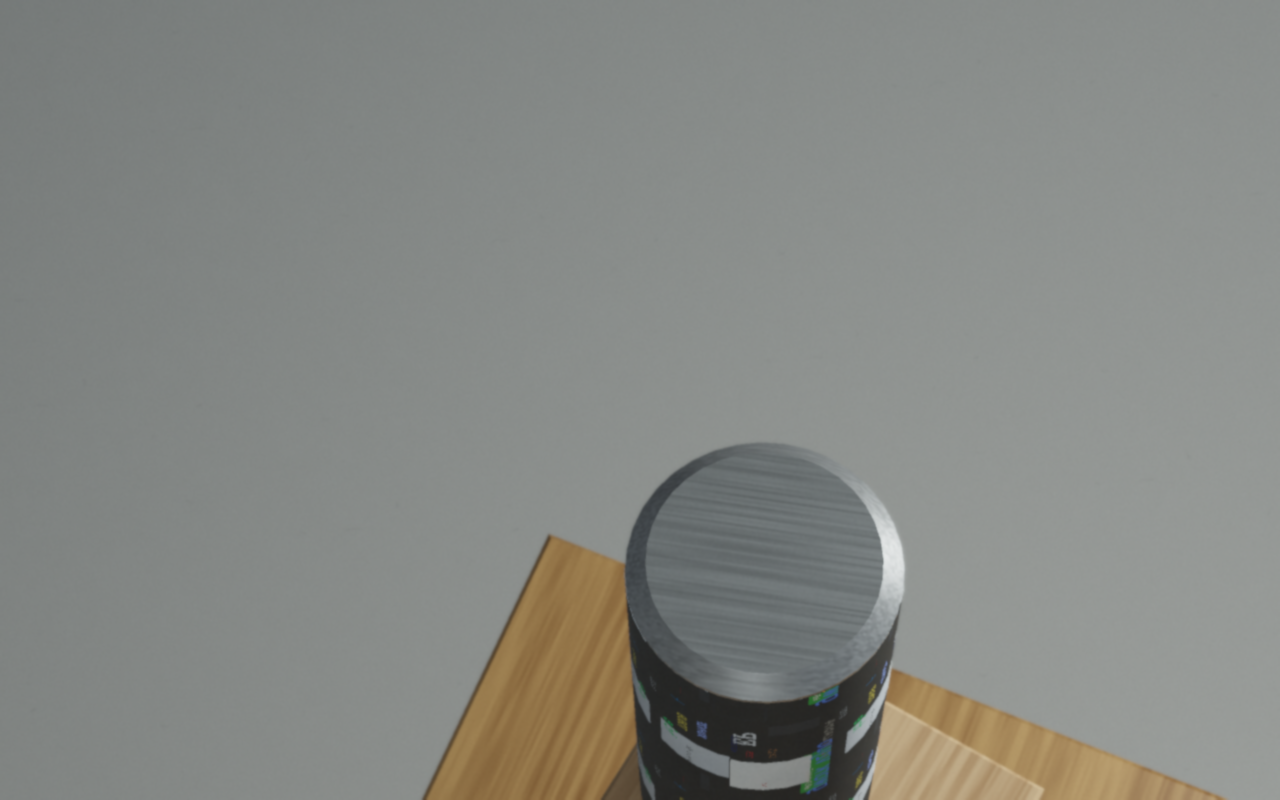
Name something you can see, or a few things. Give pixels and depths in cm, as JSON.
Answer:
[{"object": "can", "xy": [761, 627], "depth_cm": 53.4}]

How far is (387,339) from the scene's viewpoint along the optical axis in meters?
1.702

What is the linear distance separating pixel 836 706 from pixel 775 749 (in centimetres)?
1.9

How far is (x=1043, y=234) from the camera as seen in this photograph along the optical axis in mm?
1723

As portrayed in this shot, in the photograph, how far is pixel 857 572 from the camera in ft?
1.766

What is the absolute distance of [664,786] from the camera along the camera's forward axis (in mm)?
608

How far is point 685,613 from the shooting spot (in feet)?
1.757

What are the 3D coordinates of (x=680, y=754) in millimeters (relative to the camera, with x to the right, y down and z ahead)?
(8, 72, 578)

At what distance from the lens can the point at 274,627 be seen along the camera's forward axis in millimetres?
1625

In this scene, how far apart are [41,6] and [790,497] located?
4.444 ft

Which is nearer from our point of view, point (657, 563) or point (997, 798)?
point (657, 563)

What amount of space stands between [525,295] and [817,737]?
1.168m

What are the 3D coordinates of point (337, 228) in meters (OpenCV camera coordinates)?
(-0.183, -0.104, 1.735)

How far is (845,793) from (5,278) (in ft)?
3.965

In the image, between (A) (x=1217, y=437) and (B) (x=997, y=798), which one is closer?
(B) (x=997, y=798)

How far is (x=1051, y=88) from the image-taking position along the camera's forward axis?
1766 mm

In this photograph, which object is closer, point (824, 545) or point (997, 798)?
point (824, 545)

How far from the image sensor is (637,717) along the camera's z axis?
60.0cm
